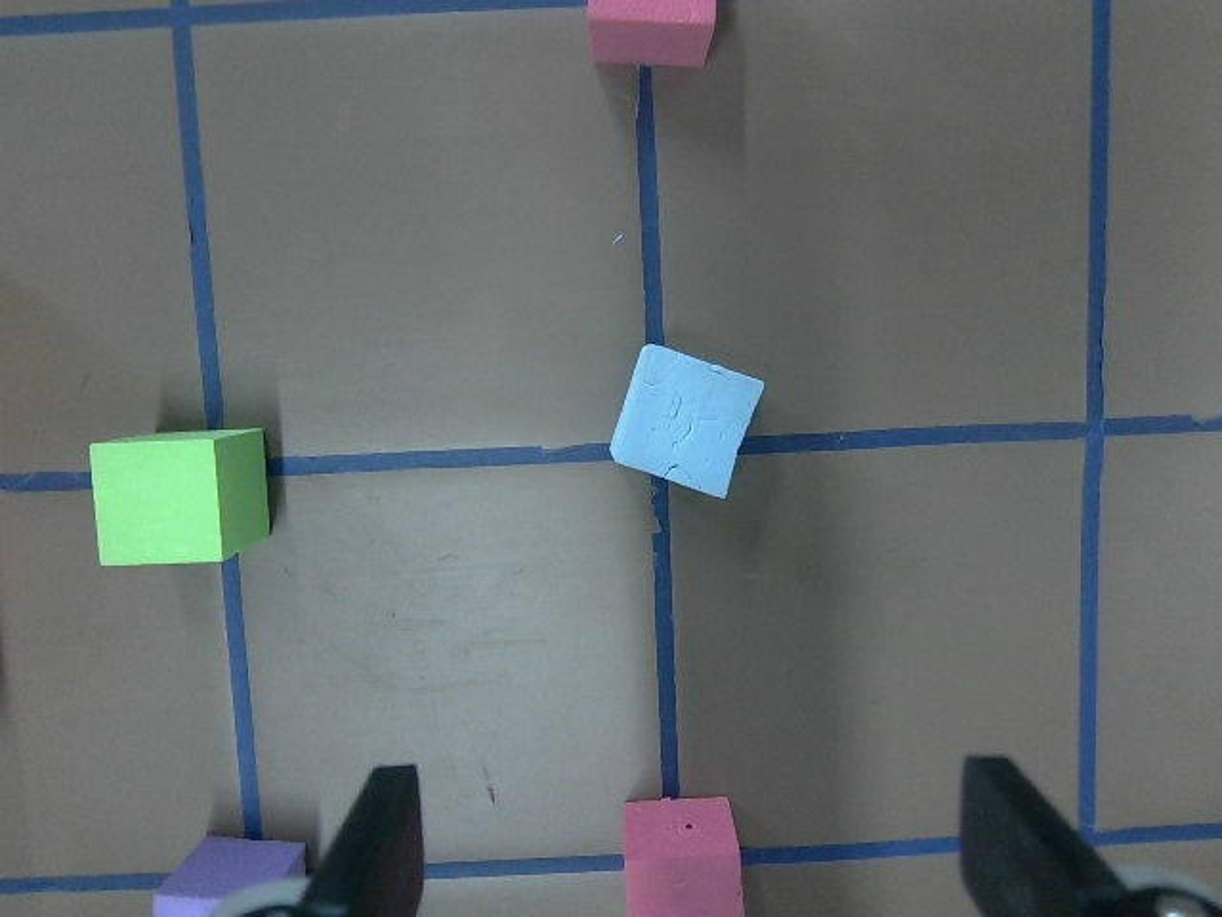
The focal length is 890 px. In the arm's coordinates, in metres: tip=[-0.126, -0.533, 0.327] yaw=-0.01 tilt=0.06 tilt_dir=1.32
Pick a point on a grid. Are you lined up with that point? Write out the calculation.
Grid: pixel (1100, 428)
Going straight down, the gripper lands at: (635, 530)
Offset right in the image ~ 0.256 m
Offset up in the image ~ 0.051 m
Image right, in the arm's axes = (cos(yaw), sin(yaw)) = (cos(-0.01), sin(-0.01)) = (1.000, -0.010)
Image up, in the arm's axes = (-sin(yaw), cos(yaw)) = (0.010, 1.000)
Move = offset right * image right + offset up * image up = 0.256 * (1.000, -0.010) + 0.051 * (0.010, 1.000) = (0.257, 0.048) m
Goal = tip + move = (-0.126, -0.533) + (0.257, 0.048) = (0.131, -0.485) m
Length of the move = sqrt(0.257**2 + 0.048**2) = 0.261 m
Lined up (within 0.02 m)? 0.261 >= 0.02, so no
